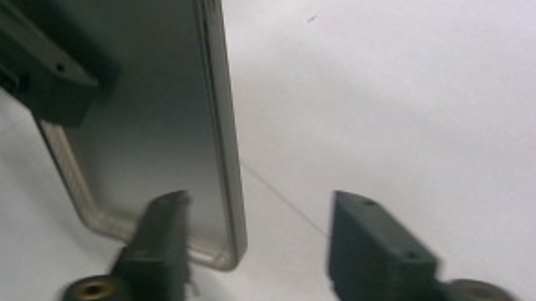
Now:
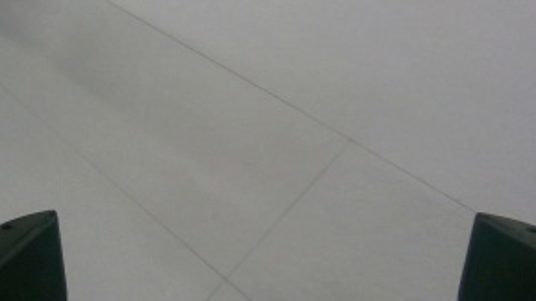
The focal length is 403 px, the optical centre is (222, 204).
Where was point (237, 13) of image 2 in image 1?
[359, 175]
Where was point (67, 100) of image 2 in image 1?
hidden
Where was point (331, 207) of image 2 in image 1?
out of view
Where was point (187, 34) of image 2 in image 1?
[298, 193]
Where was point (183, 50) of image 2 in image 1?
[294, 216]
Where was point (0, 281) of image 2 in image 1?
on the gripper
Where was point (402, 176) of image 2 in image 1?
out of view
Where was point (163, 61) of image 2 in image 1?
[269, 228]
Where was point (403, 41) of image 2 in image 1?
out of view
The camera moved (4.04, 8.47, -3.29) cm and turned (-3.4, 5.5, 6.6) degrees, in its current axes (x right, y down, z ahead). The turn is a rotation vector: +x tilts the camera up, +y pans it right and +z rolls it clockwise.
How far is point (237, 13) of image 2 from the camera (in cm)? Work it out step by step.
In image 1: (359, 175)
Lens distortion: small
Without the rotation = (359, 175) rotated by (3.4, -5.5, -6.6) degrees = (312, 139)
Disparity in y = 139 - 13 = 126 px
Pixels from centre = 139 - 204 = -65 px
Depth = (focal length × move down - pixels from centre × move ahead) / disparity = (403 × 8.47 - (-65) × (-3.29)) / 126 = (3413.41 - 213.85) / 126 = 3199.56 / 126 = 25.4 cm
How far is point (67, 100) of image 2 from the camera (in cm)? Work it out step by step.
In image 1: hidden, so can't triangulate
Depth by eye ≈ 24.0 cm
